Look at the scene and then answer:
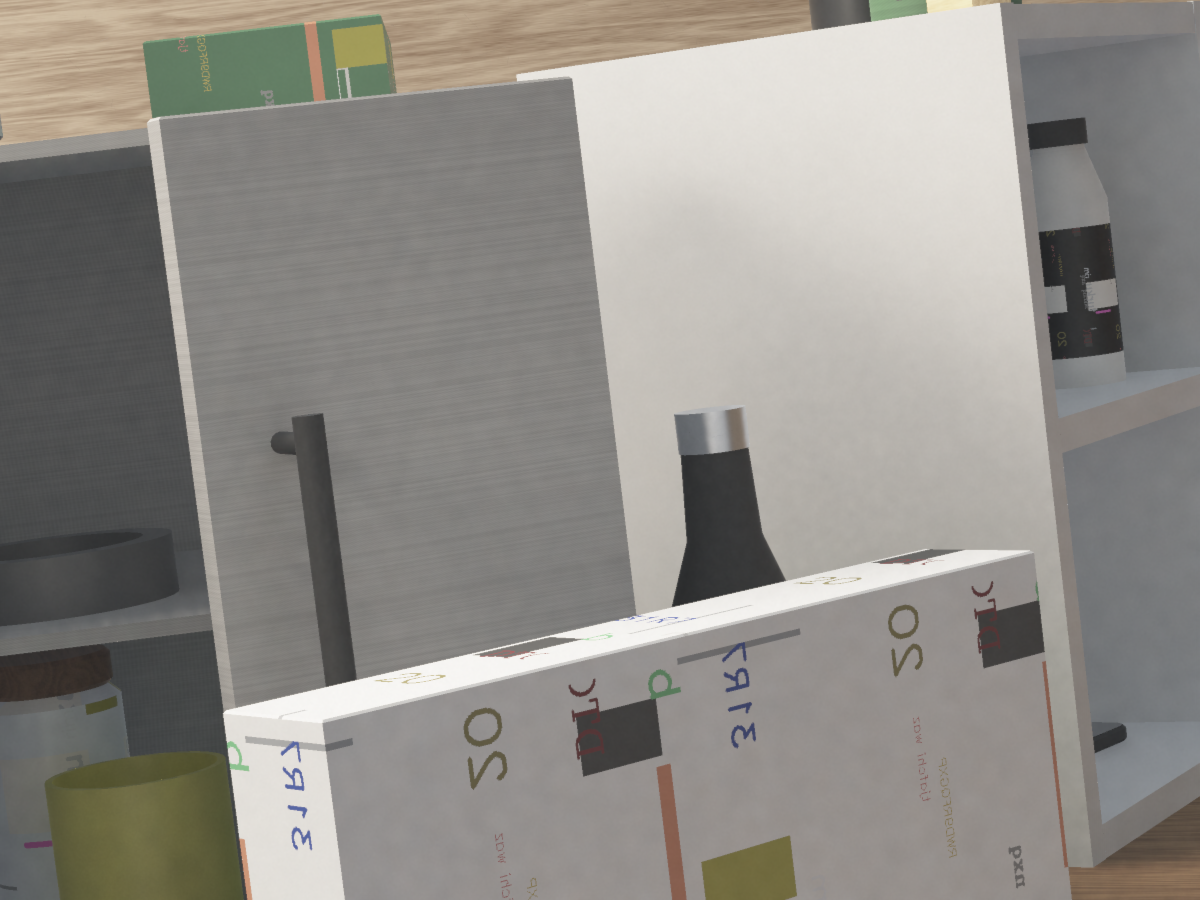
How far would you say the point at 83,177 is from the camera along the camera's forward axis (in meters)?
1.383

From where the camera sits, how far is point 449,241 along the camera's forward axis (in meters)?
1.099

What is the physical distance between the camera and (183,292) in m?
1.057

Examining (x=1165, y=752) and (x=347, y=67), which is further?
(x=1165, y=752)

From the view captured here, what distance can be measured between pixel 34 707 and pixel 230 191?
0.319 meters

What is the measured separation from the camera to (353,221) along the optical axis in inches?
42.65

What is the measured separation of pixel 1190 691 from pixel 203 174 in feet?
2.441

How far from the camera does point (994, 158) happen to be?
1.360 m

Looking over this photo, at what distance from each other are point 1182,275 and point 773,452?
281mm

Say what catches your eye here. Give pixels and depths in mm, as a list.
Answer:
- bottle (1076, 257): 1537 mm

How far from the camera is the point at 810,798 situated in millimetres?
980

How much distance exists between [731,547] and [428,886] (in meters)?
0.405

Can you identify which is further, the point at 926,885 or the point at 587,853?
the point at 926,885

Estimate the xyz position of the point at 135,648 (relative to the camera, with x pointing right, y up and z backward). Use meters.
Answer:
(-0.212, -0.090, -1.399)

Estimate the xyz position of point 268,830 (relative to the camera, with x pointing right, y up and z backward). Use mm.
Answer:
(-96, -111, -893)

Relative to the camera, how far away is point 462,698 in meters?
0.894

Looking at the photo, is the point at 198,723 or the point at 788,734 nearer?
the point at 788,734

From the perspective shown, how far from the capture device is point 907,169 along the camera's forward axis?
4.534ft
